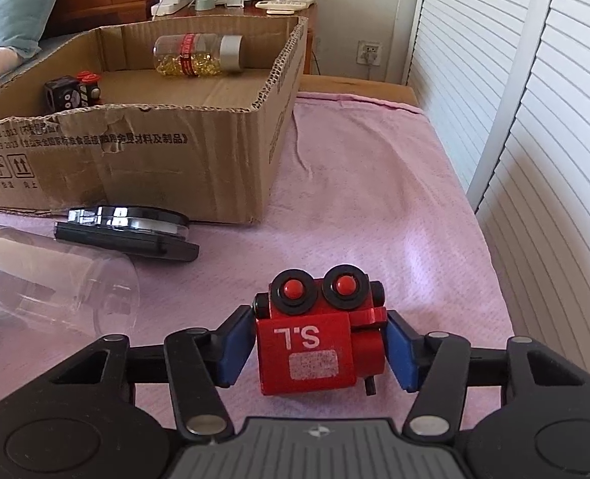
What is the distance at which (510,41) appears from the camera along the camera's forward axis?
1.639 ft

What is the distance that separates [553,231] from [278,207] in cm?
34.8

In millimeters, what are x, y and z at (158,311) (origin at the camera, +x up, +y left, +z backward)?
(-37, 71, -184)

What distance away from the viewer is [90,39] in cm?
34.7

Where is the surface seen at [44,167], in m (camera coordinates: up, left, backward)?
(0.044, 0.160, -0.198)

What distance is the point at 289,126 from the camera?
1.037 feet

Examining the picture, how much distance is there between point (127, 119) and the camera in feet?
0.57

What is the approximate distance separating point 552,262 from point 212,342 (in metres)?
0.43

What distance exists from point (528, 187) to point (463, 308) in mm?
356

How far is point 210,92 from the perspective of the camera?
0.33 m

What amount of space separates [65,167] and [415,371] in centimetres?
21.6

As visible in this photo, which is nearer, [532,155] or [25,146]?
[25,146]

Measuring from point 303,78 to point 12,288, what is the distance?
0.35 m

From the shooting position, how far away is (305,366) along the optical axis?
0.401ft

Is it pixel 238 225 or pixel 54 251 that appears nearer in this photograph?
pixel 54 251

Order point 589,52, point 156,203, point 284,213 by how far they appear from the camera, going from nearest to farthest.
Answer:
point 156,203 < point 284,213 < point 589,52

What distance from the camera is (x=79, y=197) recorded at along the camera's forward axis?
0.21 meters

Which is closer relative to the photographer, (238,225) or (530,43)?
(238,225)

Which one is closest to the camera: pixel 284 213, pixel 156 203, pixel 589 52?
pixel 156 203

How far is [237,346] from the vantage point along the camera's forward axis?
0.359ft

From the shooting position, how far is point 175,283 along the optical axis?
7.70 inches

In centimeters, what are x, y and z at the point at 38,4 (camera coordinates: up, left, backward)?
(65.7, 74.7, -73.0)

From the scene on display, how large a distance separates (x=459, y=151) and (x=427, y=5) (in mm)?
545
